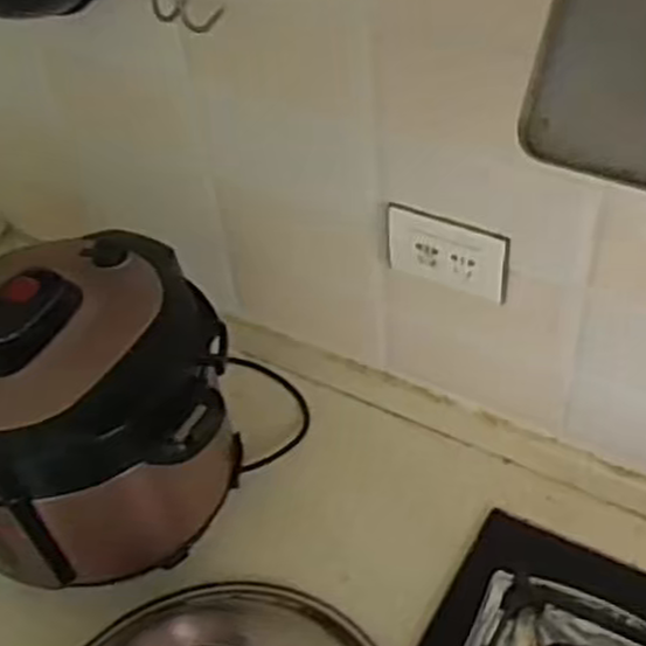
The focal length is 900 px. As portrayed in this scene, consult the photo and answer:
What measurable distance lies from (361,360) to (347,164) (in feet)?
0.85

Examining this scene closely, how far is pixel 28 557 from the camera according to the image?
2.634 ft

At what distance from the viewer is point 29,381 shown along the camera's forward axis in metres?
0.75

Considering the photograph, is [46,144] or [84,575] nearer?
[84,575]

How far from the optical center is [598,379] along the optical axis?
841 mm

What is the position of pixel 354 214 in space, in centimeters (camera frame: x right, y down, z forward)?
(3.1, -10.6, 88.7)

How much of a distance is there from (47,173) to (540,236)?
74.0 centimetres

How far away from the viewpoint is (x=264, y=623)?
2.699 ft

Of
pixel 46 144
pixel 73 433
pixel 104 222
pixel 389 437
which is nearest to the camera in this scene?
pixel 73 433

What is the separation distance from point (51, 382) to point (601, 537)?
54.3 cm

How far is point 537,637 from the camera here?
799mm

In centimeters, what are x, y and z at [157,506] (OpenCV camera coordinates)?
(-16.3, 18.1, 87.7)

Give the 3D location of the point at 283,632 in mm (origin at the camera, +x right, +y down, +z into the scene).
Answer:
(-37, 287, 816)

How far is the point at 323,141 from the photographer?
84.8cm

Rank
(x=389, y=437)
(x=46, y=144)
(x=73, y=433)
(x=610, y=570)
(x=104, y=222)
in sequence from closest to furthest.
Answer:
(x=73, y=433), (x=610, y=570), (x=389, y=437), (x=46, y=144), (x=104, y=222)

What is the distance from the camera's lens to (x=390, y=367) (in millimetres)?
1013

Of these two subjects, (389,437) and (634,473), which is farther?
(389,437)

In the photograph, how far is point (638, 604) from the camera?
0.81m

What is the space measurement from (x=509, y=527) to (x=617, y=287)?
0.879 feet

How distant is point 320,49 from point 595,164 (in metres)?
0.43

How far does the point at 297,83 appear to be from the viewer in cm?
80.5

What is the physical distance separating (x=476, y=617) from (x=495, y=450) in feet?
0.69
